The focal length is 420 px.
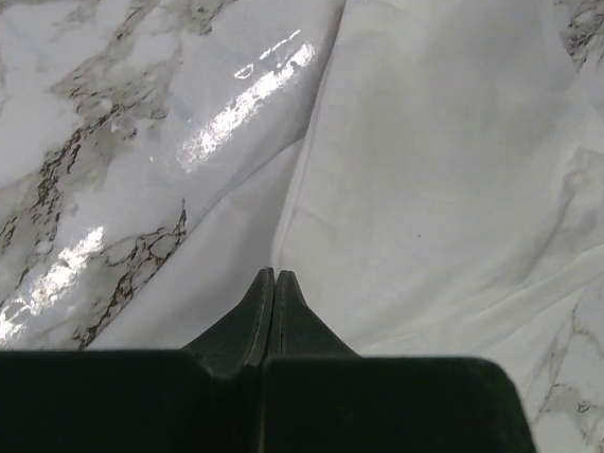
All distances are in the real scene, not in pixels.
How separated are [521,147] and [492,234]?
0.196 feet

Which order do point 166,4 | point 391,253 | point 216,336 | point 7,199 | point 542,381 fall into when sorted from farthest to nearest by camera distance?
1. point 542,381
2. point 391,253
3. point 166,4
4. point 7,199
5. point 216,336

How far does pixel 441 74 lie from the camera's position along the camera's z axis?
0.762 ft

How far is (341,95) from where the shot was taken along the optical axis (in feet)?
0.678

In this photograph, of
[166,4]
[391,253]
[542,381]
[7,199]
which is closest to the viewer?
[7,199]

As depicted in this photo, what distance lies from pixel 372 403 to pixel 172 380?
0.67 inches

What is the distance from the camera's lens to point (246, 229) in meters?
0.197

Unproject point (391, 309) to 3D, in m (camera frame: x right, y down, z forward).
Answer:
(0.048, 0.044, 0.222)

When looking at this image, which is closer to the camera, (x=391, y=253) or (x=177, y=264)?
(x=177, y=264)

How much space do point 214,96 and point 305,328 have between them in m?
0.141

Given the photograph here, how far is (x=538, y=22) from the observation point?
26.2 centimetres

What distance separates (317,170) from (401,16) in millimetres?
98

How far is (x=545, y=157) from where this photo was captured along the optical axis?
0.869 ft

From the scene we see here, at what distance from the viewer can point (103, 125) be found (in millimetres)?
178

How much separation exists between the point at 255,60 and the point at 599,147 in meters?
0.244

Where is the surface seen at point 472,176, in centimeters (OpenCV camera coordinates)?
(9.9, -2.9, 24.2)

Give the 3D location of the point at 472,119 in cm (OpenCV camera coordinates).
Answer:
(9.9, -6.2, 24.1)

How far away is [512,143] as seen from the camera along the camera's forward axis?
25.4cm

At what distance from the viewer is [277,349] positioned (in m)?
0.080

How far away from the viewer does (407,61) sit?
0.222 m

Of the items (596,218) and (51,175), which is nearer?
(51,175)

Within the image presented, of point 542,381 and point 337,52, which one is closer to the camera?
point 337,52

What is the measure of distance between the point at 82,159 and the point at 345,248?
0.424 ft
